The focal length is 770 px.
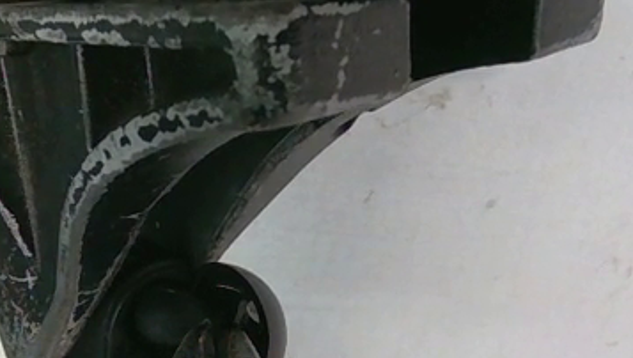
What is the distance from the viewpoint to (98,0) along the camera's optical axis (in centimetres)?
8.8

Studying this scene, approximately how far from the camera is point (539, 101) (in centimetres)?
40.4

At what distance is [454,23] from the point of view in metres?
0.105

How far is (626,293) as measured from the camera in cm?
49.4

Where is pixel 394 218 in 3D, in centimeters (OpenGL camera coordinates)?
(3.7, -2.0, -38.1)

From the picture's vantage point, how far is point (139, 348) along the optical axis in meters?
0.147

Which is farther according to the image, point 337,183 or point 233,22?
point 337,183

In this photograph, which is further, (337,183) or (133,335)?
(337,183)

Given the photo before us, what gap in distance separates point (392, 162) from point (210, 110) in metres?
0.302

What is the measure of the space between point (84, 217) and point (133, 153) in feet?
0.084

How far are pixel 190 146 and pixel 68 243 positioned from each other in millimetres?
28

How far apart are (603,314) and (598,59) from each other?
166 millimetres

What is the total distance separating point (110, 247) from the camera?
0.118 m

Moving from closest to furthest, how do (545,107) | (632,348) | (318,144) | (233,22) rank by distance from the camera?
(233,22) → (318,144) → (545,107) → (632,348)

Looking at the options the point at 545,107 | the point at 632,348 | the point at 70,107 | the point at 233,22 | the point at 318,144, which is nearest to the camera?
the point at 233,22

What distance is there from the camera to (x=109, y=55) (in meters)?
0.091

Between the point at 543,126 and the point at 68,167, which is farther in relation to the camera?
the point at 543,126

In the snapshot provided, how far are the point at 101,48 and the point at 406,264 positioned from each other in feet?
1.042

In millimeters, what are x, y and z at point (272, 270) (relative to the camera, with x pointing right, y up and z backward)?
(-21, -43, -354)

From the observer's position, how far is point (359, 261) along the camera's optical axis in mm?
379

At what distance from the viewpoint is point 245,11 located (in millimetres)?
69

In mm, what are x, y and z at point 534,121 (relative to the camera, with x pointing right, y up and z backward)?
(108, 28, -407)

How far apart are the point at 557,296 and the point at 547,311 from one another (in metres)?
0.010
